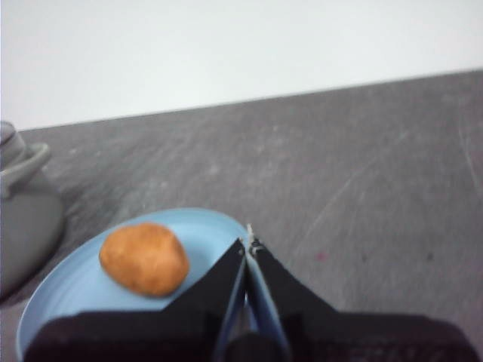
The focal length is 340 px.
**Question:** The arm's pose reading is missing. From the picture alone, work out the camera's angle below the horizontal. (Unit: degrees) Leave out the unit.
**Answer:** 29

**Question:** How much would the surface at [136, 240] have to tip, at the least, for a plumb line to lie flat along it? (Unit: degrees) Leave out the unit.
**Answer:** 83

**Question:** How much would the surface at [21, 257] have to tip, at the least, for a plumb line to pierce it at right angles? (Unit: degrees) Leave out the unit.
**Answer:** 89

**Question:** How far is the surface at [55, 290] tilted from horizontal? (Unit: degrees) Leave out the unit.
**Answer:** 58

